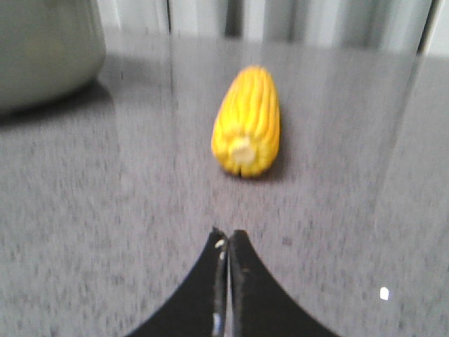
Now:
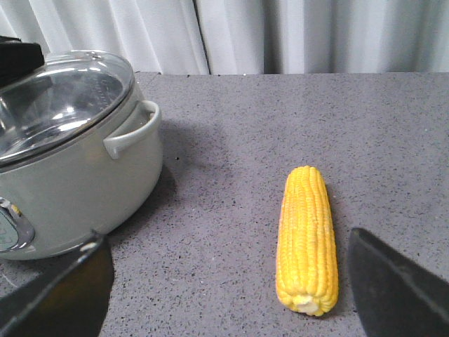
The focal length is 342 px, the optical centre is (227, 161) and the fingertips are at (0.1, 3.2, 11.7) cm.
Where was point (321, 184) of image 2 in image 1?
[271, 79]
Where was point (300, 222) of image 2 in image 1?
[245, 90]
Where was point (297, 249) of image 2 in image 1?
[240, 103]
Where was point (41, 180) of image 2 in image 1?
out of view
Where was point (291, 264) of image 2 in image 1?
[231, 114]
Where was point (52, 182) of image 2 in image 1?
out of view
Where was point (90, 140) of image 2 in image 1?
out of view
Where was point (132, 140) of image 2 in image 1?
out of view
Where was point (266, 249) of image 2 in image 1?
[206, 135]
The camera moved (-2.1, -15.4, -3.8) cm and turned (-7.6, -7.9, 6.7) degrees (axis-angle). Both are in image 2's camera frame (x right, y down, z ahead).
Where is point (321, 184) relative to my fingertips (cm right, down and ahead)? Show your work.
Match in image 1: (271, 79)
Lens distortion: small
With the camera's turn undone = (271, 79) rotated by (7.6, 7.9, -6.7) degrees = (310, 18)
Parallax in y = 18 - 184 = -166 px
Pixels from centre = 18 - 161 = -143 px
Depth = (focal length * move down - pixels from centre * move ahead) / parallax = (342 * (-15.4) - (-143) * (-3.8)) / (-166) = (-5266.8 - 543.4) / (-166) = -5810.2 / (-166) = 35.0 cm
Right of the camera = (x - centre x) * depth / focal length = (321 - 227) * 35.0 / 342 = 9.6 cm
Down from the camera = (y - centre y) * depth / focal length = (184 - 161) * 35.0 / 342 = 2.4 cm
From the fingertips = (right, down, depth) - fingertips = (9.6, 2.4, 35.0) - (0.1, 3.2, 11.7) = (9.5, -0.8, 23.3) cm
Between the fingers? no
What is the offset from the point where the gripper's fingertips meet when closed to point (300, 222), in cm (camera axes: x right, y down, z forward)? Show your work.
Match in image 1: (245, 90)
Lens distortion: small
With the camera's turn undone = (245, 90) rotated by (7.6, 7.9, -6.7) degrees = (283, 35)
Parallax in y = 35 - 222 = -187 px
Pixels from centre = 35 - 161 = -126 px
Depth = (focal length * move down - pixels from centre * move ahead) / parallax = (342 * (-15.4) - (-126) * (-3.8)) / (-187) = (-5266.8 - 478.8) / (-187) = -5745.6 / (-187) = 30.7 cm
Right of the camera = (x - centre x) * depth / focal length = (300 - 227) * 30.7 / 342 = 6.6 cm
Down from the camera = (y - centre y) * depth / focal length = (222 - 161) * 30.7 / 342 = 5.5 cm
From the fingertips = (right, down, depth) - fingertips = (6.6, 5.5, 30.7) - (0.1, 3.2, 11.7) = (6.5, 2.3, 19.0) cm
Between the fingers? no
